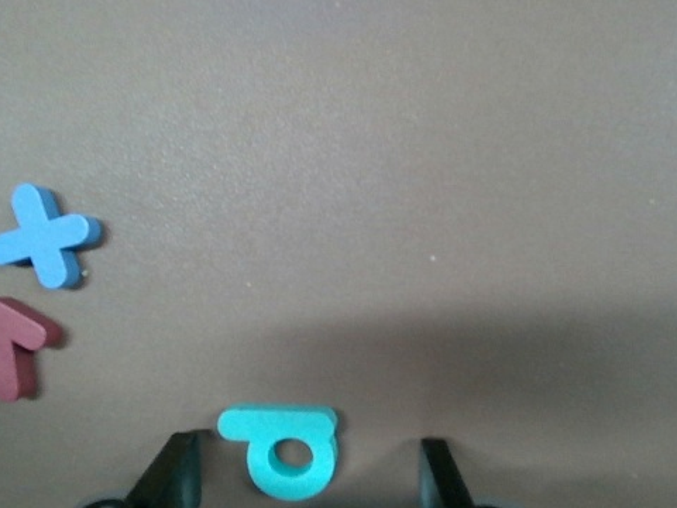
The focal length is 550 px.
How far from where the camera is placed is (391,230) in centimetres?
15.3

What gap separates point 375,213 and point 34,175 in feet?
0.328

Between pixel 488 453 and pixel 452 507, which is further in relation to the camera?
pixel 488 453

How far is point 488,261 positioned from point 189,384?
92 mm

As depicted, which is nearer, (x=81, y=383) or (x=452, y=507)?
(x=452, y=507)

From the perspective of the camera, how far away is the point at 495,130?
0.152 metres

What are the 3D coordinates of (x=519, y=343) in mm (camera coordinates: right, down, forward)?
(50, 25, 150)

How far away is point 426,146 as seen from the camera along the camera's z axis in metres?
0.153

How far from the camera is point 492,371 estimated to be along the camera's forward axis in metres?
0.151

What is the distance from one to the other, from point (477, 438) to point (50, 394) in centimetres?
12.4

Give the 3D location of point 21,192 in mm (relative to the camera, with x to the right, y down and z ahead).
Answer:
(-88, -17, 152)

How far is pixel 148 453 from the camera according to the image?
0.157m

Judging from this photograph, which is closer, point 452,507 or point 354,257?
point 452,507

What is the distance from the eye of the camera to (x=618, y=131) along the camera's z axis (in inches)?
5.87

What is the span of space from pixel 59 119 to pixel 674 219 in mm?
177

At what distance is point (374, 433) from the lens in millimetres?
153

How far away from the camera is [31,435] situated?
0.159 meters

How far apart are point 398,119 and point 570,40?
52 millimetres

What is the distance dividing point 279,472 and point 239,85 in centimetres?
10.8

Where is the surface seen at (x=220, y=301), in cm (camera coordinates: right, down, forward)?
(-3.3, 1.3, 15.6)

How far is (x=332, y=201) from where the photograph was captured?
0.154 m
